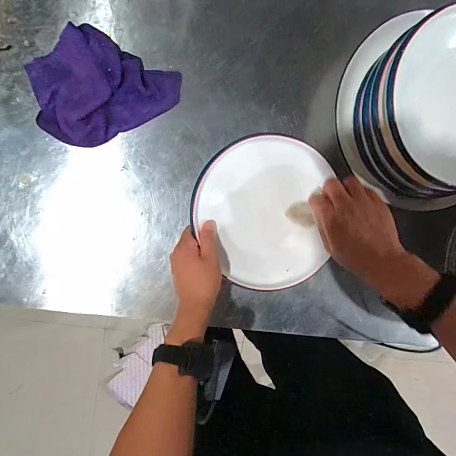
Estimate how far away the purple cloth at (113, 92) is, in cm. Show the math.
Opposite edges: (27, 76), (181, 76)
Real size ≈ 22.3 cm
Apparent size = 181 - 27 = 154 px
Focal length ≈ 300 px
Depth = focal length * real size / apparent size = 300 * 22.3 / 154 = 43.4 cm
